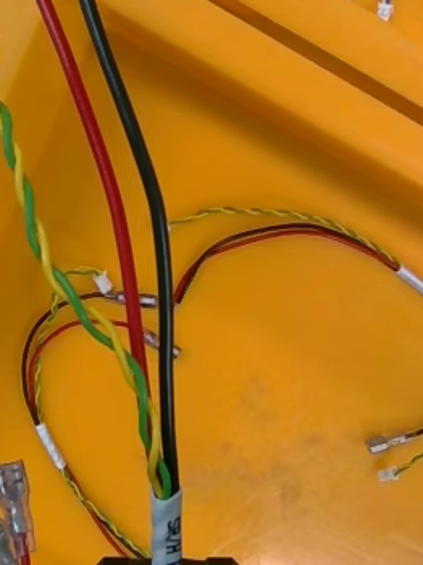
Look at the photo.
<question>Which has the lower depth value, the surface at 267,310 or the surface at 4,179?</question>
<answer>surface at 4,179</answer>
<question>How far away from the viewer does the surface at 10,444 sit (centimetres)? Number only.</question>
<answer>29</answer>
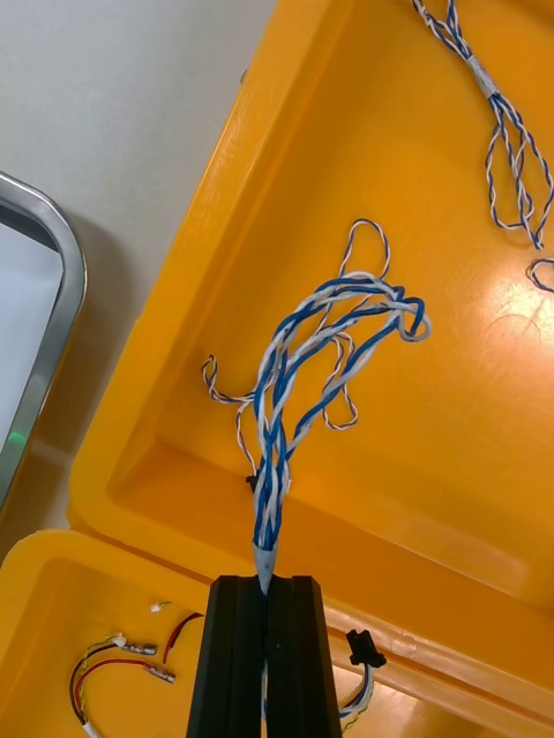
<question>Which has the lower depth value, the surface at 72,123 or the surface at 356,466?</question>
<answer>surface at 72,123</answer>
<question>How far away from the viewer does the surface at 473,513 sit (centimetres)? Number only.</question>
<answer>27</answer>
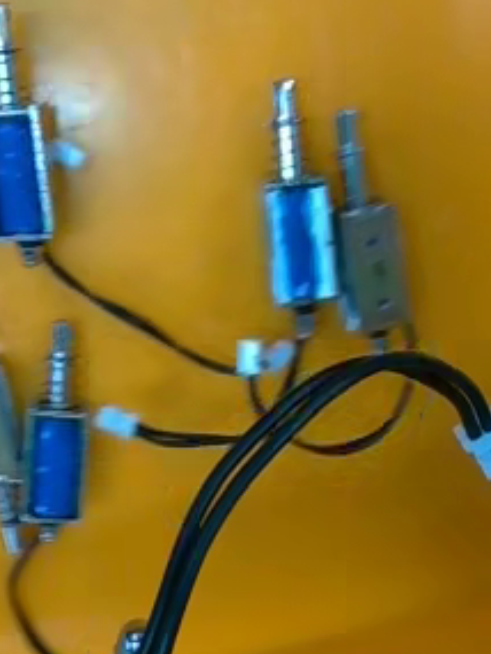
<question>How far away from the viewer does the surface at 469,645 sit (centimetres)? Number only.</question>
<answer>25</answer>
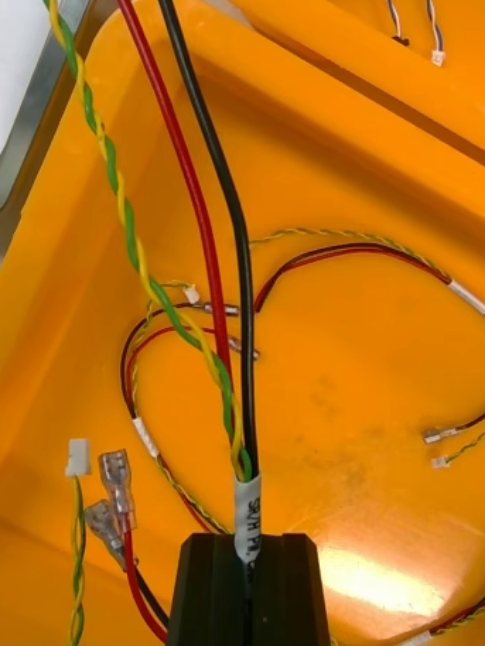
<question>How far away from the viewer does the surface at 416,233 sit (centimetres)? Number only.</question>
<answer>25</answer>
